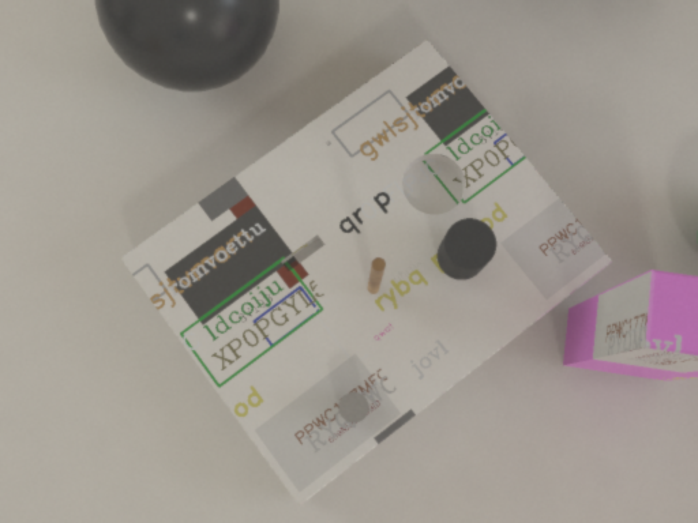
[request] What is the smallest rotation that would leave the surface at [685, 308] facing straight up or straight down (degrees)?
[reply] 0
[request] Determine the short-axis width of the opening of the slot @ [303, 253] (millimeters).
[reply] 5
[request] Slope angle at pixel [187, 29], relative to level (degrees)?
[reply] 49
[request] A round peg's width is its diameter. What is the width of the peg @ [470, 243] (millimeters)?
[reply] 17
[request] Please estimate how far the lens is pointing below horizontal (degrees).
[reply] 79
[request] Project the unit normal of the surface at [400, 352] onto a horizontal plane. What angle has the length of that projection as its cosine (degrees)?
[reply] 90
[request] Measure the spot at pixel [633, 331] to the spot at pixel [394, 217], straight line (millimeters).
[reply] 94
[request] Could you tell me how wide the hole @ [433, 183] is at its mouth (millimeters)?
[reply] 23
